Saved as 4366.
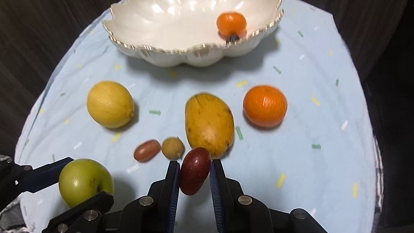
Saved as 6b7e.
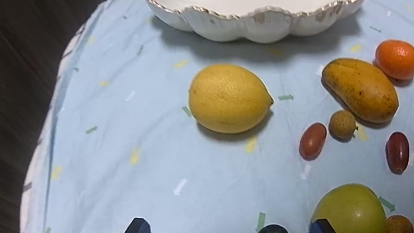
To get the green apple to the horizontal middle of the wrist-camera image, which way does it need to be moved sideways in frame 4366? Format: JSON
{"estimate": "right"}

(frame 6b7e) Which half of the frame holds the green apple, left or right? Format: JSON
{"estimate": "right"}

